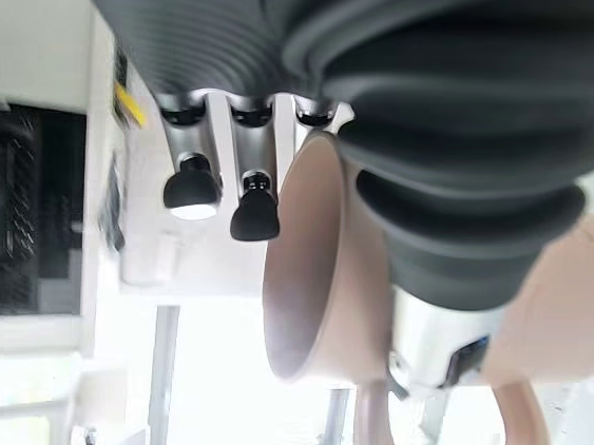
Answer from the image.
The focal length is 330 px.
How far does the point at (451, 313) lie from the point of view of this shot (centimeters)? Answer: Measured from the camera, the point at (451, 313) is 7.3 centimeters away.
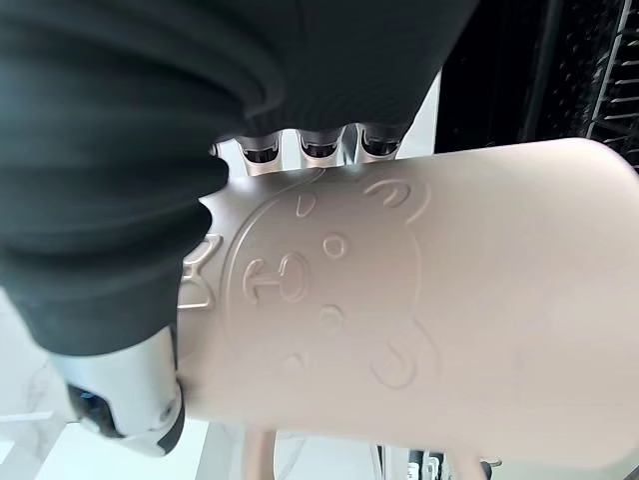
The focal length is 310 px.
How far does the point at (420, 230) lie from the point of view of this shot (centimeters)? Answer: Measured from the camera, the point at (420, 230) is 8.3 centimeters away.
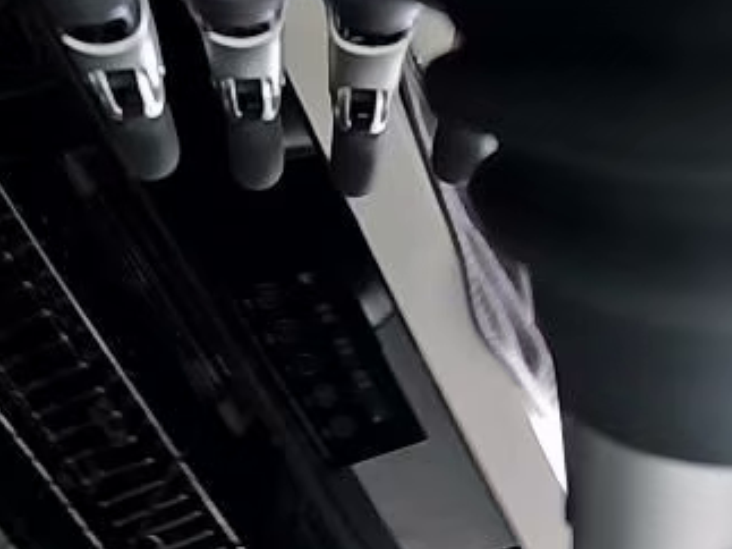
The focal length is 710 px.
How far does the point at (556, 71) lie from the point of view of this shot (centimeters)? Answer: Measured from the camera, the point at (556, 71) is 7.1 centimeters away.
